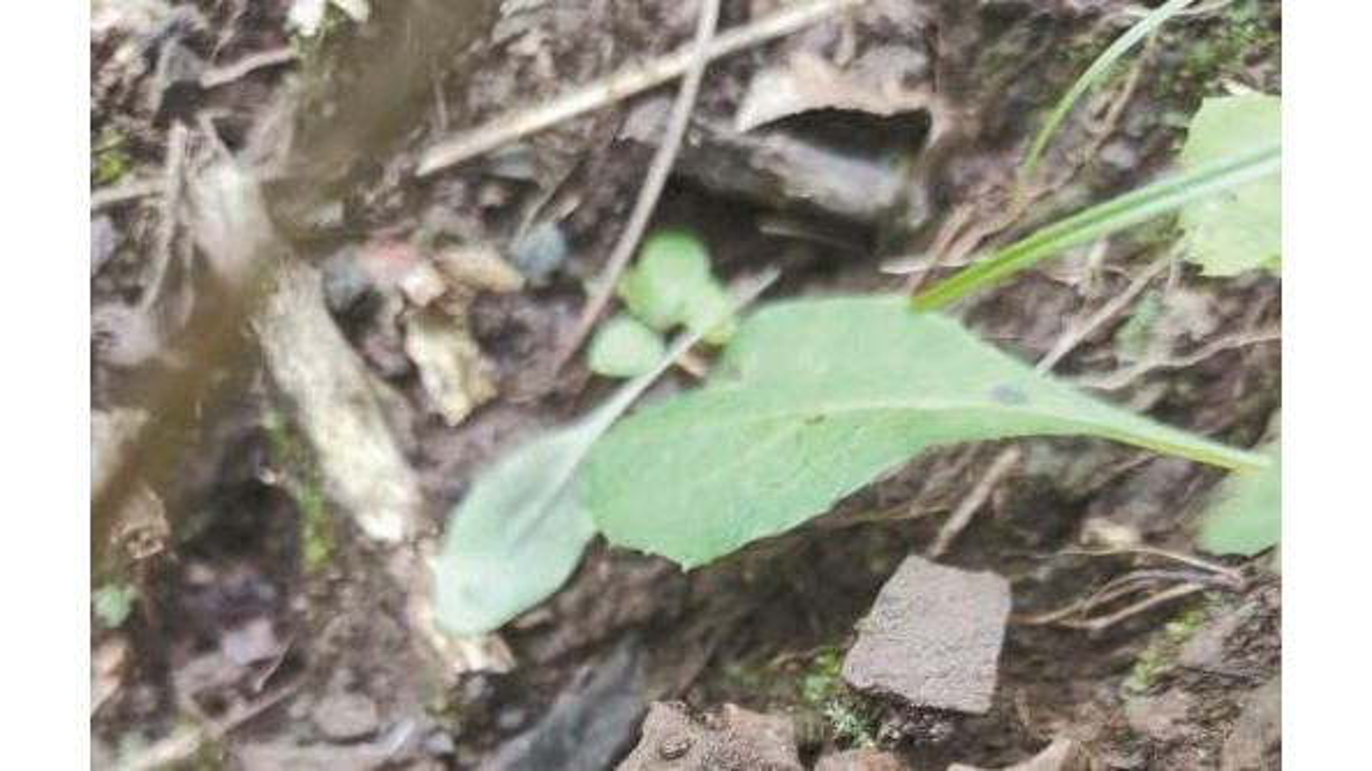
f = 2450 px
Question: The flat rock at (933, 637) — depth? Give it in cm.
Answer: Approximately 28.0 cm.

Question: Find the distance between point (116, 341) and the camera. Give it in cm.
Answer: Approximately 29.4 cm.

Question: Find the distance between point (940, 10) and the camera. Give it in cm.
Answer: Approximately 30.5 cm.

Question: What's the camera depth reading for point (146, 262)? Give it in cm.
Answer: Approximately 29.8 cm.

Question: How far does point (924, 42) lie from the point of view of this shot? Give it in cm.
Answer: Approximately 30.6 cm.

